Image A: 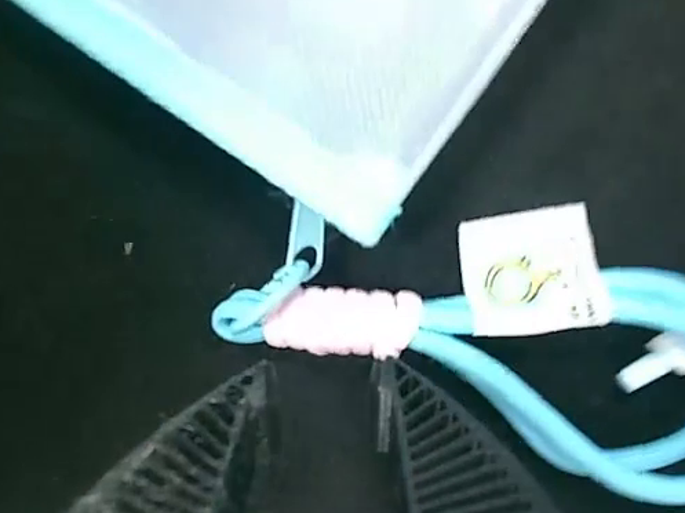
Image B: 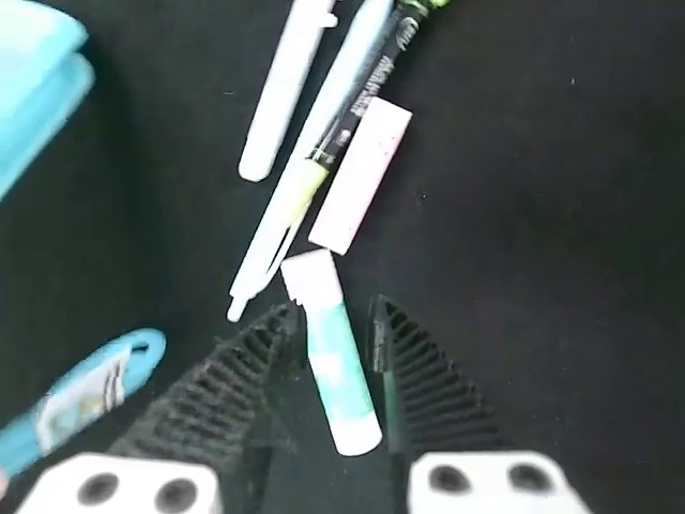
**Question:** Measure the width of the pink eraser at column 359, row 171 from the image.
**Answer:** 1.7 cm

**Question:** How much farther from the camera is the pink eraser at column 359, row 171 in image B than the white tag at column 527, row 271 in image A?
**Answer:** 4.1 cm

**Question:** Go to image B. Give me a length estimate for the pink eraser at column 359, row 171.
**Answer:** 6.1 cm

